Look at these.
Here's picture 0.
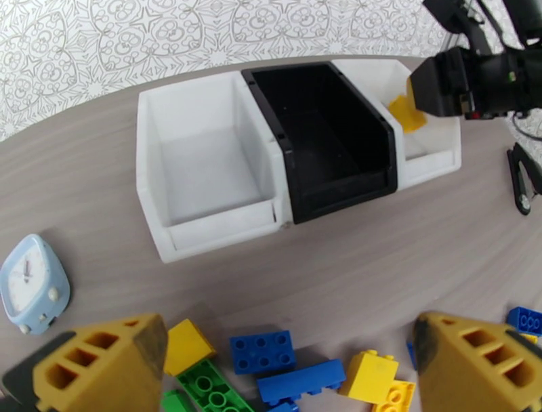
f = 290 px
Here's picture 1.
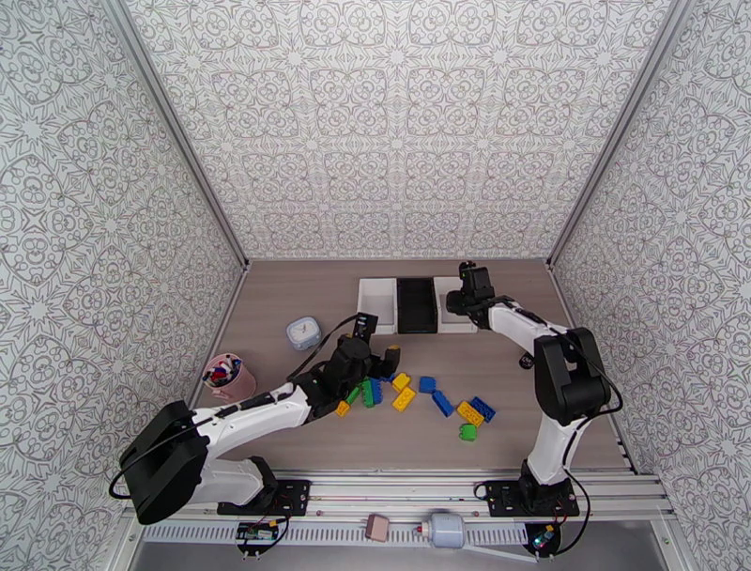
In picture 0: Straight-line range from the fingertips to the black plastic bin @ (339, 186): 18.2 centimetres.
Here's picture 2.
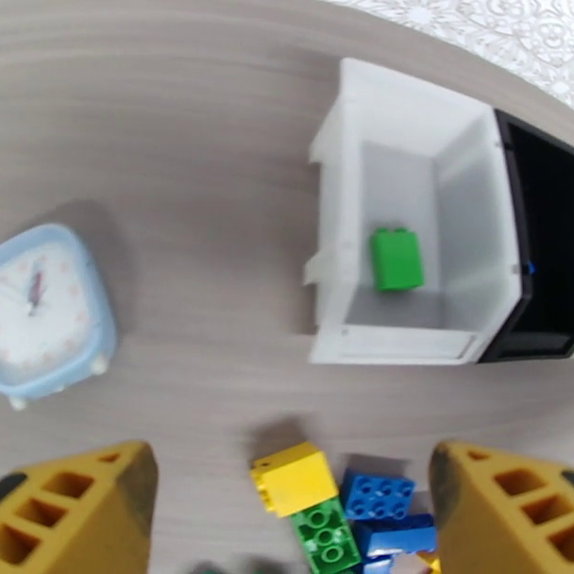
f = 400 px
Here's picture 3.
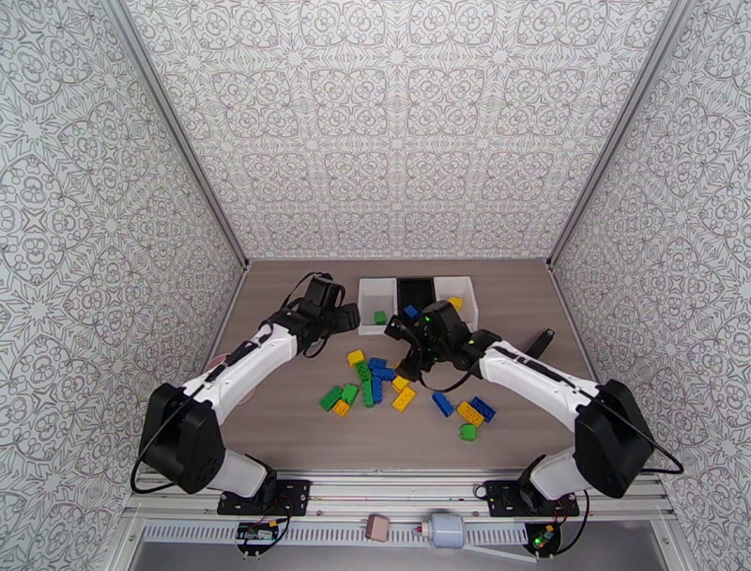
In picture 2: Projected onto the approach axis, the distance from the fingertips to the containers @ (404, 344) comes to 12.4 centimetres.
